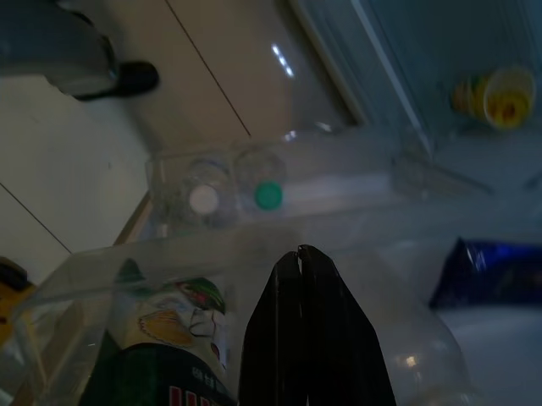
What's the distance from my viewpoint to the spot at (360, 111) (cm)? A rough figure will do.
I'd estimate 74 centimeters.
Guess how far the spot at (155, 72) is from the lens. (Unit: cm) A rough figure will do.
Looks like 75 centimeters.
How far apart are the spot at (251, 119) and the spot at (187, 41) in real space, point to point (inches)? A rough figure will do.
9 inches
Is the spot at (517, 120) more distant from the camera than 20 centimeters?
Yes.
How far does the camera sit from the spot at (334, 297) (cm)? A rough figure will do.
Around 8 centimeters.
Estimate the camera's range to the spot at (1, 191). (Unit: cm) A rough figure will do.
Roughly 84 centimeters from the viewpoint.
